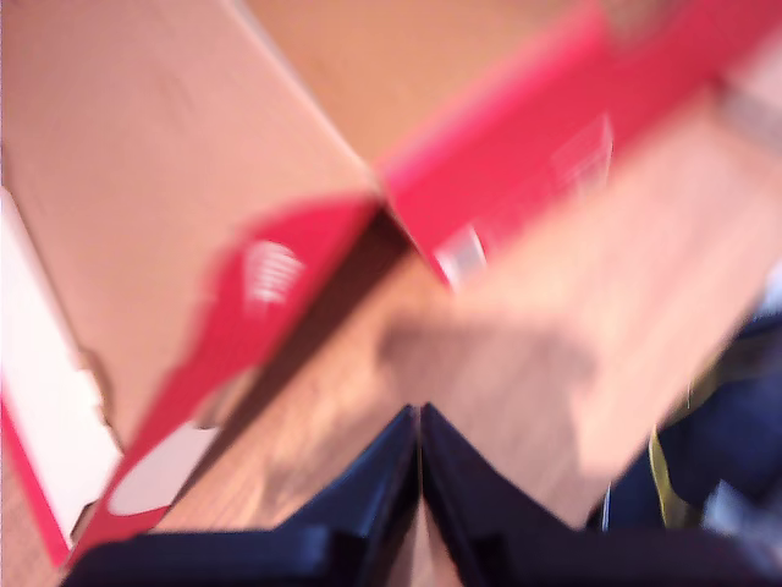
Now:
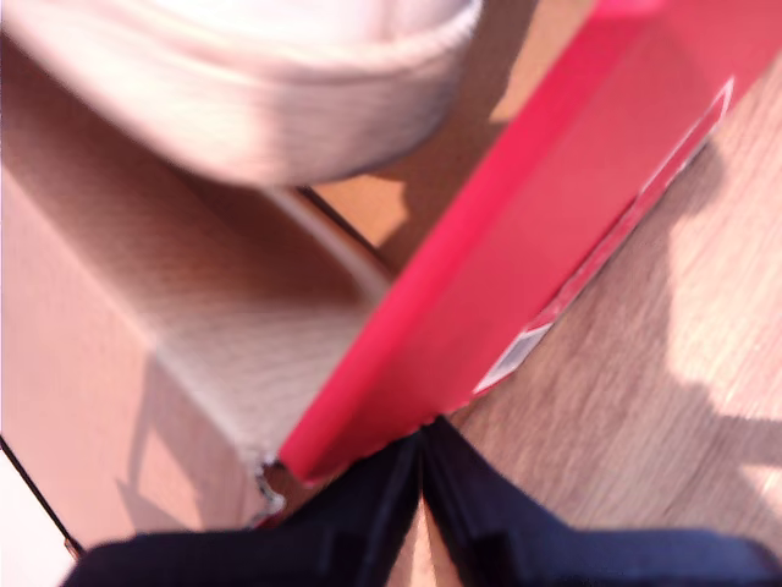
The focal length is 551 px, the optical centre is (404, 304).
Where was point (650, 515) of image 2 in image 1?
[494, 389]
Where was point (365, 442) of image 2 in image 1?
on the gripper
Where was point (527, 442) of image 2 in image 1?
[425, 338]
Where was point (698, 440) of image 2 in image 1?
[531, 343]
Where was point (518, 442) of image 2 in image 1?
[419, 337]
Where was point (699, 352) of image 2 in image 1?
[541, 290]
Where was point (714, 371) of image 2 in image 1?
[548, 302]
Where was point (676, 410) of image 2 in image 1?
[522, 323]
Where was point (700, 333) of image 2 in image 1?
[544, 278]
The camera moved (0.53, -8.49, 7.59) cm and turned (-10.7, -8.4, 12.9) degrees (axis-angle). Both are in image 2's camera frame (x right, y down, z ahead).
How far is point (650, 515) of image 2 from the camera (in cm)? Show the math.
Match in image 1: (494, 389)
Lens distortion: small
With the camera's turn undone = (494, 389) rotated by (10.7, 8.4, -12.9) degrees = (584, 255)
Parallax in y = 255 - 515 = -260 px
Pixels from centre = 255 - 304 = -49 px
Depth = (focal length * move down - pixels from centre * move ahead) / parallax = (551 * (-8.49) - (-49) * 7.59) / (-260) = (-4677.99 - (-371.91)) / (-260) = -4306.08 / (-260) = 16.6 cm
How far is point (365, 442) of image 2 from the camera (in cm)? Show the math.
Match in image 1: it moves with the camera, so can't triangulate
Depth: about 9.4 cm
